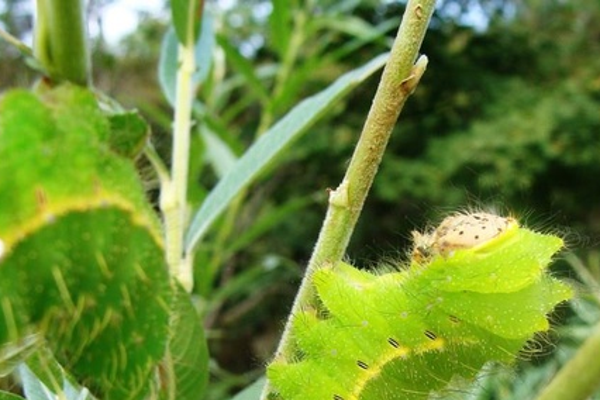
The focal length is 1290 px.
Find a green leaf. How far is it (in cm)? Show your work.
Location: (273, 148)
Edges: (186, 234), (385, 55)
Apparent size = sqrt((385 - 186)^2 + (234 - 55)^2) = 268 px
Actual size: about 5.8 cm
Depth = focal length * actual size / apparent size = 1290 * 5.8 / 268 = 27.9 cm
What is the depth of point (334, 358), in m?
0.28
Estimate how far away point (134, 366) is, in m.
0.20
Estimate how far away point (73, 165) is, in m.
0.19
